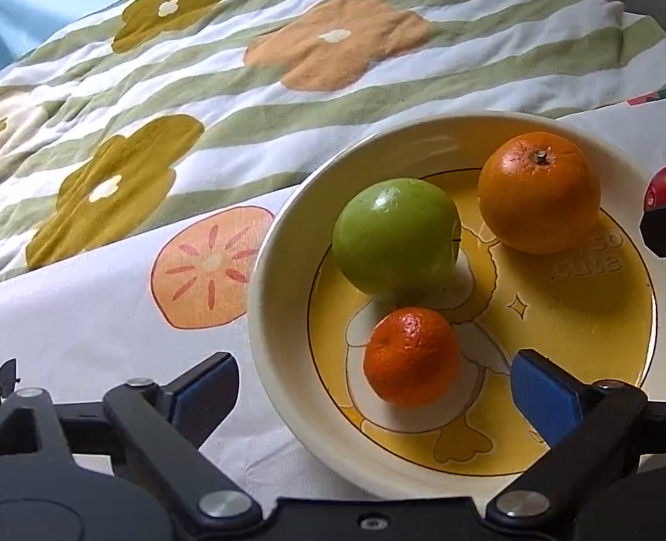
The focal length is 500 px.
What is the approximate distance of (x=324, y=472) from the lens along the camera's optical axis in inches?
7.89

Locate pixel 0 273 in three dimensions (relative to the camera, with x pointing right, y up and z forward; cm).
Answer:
(-49.0, -1.0, 62.3)

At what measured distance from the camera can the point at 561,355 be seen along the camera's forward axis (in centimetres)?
19.9

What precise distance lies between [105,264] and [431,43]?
58.0 cm

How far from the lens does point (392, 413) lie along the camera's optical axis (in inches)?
7.98

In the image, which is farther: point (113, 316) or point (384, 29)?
point (384, 29)

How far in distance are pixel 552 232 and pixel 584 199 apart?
21 mm

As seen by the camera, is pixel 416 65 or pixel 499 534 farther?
pixel 416 65

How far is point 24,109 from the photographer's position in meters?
0.865

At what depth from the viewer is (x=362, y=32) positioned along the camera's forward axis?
0.725 metres

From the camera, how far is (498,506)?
0.061 meters

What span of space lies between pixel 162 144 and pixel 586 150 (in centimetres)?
57.7

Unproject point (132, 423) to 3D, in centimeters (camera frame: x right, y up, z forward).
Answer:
(-3.8, -2.9, 8.6)

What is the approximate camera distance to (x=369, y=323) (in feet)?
0.754

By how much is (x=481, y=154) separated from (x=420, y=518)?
9.08 inches

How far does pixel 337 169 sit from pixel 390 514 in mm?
208

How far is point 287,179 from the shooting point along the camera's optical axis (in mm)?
565

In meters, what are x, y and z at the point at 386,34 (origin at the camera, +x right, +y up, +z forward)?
(0.078, 0.361, 0.711)

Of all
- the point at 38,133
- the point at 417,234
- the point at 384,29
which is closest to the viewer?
the point at 417,234

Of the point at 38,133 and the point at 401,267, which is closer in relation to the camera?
the point at 401,267

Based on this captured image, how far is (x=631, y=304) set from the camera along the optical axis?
0.657 feet

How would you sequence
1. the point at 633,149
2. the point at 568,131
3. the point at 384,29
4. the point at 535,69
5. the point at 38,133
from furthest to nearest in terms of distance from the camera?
the point at 38,133 → the point at 384,29 → the point at 535,69 → the point at 633,149 → the point at 568,131

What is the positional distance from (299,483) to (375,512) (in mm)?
149
